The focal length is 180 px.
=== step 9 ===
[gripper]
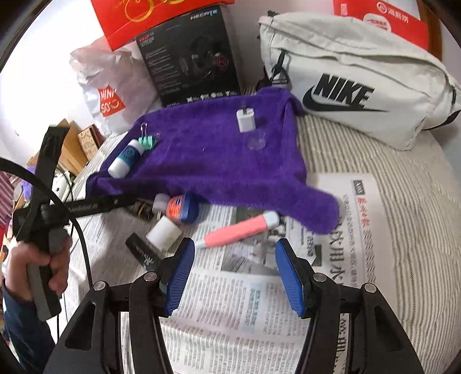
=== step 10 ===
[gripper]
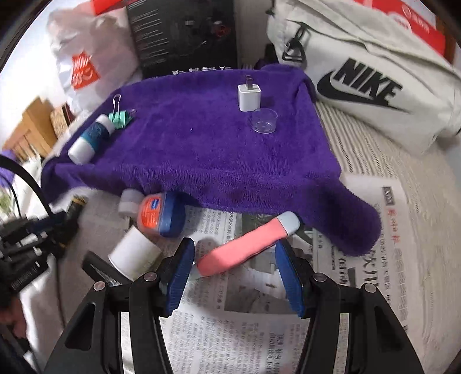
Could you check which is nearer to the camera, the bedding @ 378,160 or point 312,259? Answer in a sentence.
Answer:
The bedding @ 378,160 and point 312,259 differ in depth, and the closer of them is point 312,259.
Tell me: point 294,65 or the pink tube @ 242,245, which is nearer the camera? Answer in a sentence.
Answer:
For point 294,65 versus the pink tube @ 242,245, closer to the camera is the pink tube @ 242,245.
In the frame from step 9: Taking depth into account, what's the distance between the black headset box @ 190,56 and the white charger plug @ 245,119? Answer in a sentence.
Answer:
Going straight from the black headset box @ 190,56 to the white charger plug @ 245,119 covers 218 millimeters.
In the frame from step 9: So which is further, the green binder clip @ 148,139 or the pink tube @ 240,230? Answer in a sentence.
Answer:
Depth comparison of the green binder clip @ 148,139 and the pink tube @ 240,230: the farther is the green binder clip.
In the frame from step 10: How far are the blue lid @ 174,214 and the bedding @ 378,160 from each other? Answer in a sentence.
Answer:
The 3D distance between the blue lid @ 174,214 and the bedding @ 378,160 comes to 228 millimeters.
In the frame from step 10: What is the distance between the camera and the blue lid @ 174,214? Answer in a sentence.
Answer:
The blue lid @ 174,214 is at a depth of 123 millimeters.
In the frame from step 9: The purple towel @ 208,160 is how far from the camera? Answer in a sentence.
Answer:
The depth of the purple towel @ 208,160 is 259 millimeters.
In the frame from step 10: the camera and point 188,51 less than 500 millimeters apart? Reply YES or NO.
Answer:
YES
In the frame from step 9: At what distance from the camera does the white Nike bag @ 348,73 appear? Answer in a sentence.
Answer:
The range from the camera to the white Nike bag @ 348,73 is 178 millimeters.
